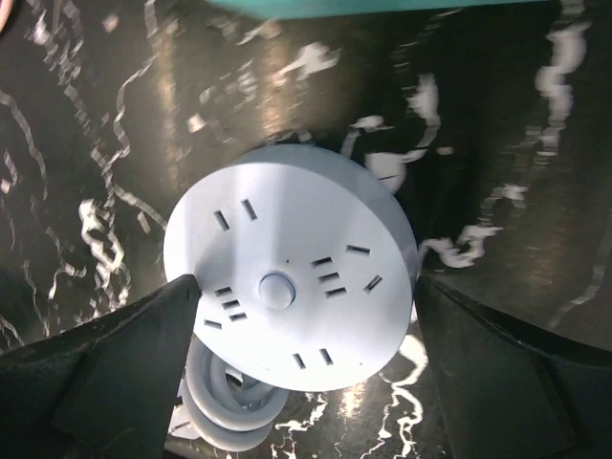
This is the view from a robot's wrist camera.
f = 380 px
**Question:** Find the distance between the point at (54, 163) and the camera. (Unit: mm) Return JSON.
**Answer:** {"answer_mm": 189}

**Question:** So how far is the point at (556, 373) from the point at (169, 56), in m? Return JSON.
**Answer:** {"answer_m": 0.157}

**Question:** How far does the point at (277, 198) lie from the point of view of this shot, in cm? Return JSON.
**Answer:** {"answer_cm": 12.3}

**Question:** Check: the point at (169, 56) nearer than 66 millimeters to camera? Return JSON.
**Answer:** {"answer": false}

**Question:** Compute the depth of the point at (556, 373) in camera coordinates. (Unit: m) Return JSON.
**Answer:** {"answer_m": 0.062}

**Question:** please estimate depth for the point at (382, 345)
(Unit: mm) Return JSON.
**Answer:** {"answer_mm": 136}

